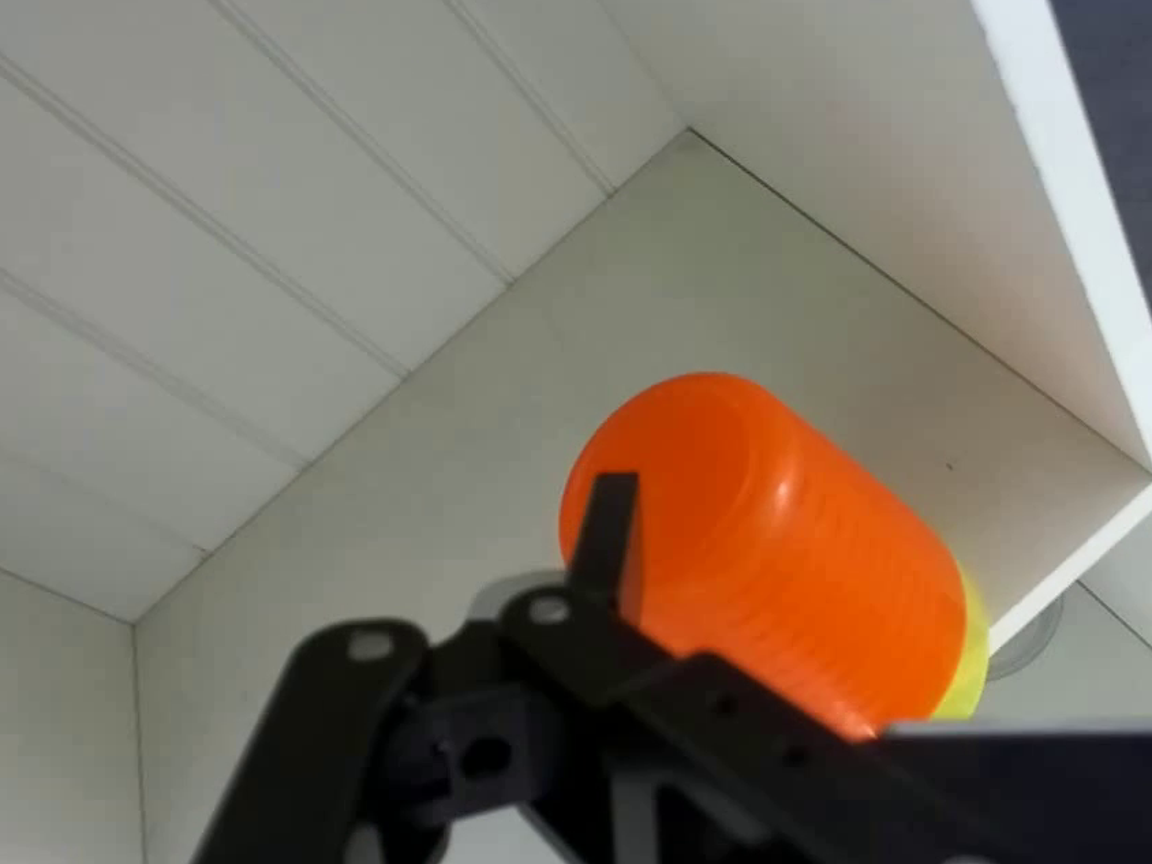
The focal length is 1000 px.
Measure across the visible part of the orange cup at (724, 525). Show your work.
True size: about 10.1 cm
Edge pixels: (601, 427), (942, 700)
Size in pixels = sqrt((942 - 601)^2 + (700 - 427)^2) = 437 px
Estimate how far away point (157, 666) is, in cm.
45.9
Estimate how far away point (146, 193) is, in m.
0.384
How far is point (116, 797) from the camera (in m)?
0.399
